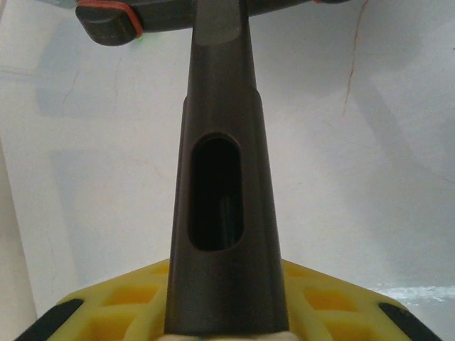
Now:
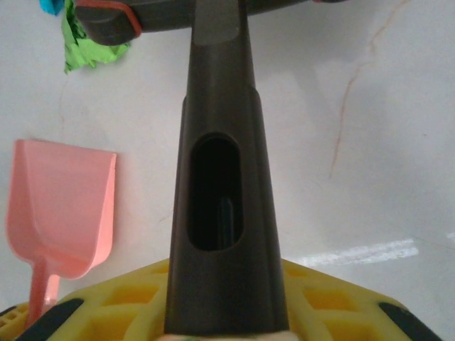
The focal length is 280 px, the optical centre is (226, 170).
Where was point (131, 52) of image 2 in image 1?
hidden
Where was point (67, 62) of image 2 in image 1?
hidden
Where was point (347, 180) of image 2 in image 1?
[361, 116]
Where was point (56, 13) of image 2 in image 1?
out of view
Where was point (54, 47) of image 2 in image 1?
hidden
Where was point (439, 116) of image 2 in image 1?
out of view
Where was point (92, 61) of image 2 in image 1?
hidden
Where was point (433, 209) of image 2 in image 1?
out of view
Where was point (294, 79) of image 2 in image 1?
[305, 14]
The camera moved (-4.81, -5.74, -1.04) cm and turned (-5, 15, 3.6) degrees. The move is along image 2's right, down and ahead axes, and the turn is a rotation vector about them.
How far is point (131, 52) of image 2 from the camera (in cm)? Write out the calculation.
Match in image 1: hidden, so can't triangulate
Estimated depth ~ 23.5 cm
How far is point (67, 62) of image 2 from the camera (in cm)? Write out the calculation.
Match in image 1: hidden, so can't triangulate
Estimated depth ~ 24.5 cm
